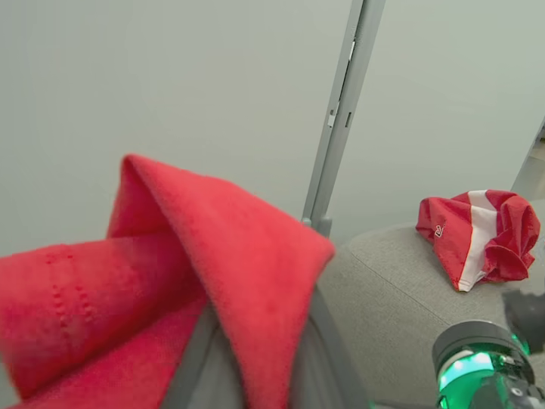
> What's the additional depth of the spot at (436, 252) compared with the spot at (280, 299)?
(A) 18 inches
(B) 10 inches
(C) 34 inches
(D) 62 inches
(A) 18 inches
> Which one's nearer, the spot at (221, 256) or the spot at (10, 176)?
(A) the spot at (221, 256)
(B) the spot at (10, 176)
(A) the spot at (221, 256)
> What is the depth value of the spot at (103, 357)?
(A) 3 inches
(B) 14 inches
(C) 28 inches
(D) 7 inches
(A) 3 inches
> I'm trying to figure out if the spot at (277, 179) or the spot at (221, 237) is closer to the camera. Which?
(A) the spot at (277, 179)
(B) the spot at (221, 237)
(B) the spot at (221, 237)
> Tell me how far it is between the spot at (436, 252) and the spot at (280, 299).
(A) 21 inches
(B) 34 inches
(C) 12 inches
(A) 21 inches
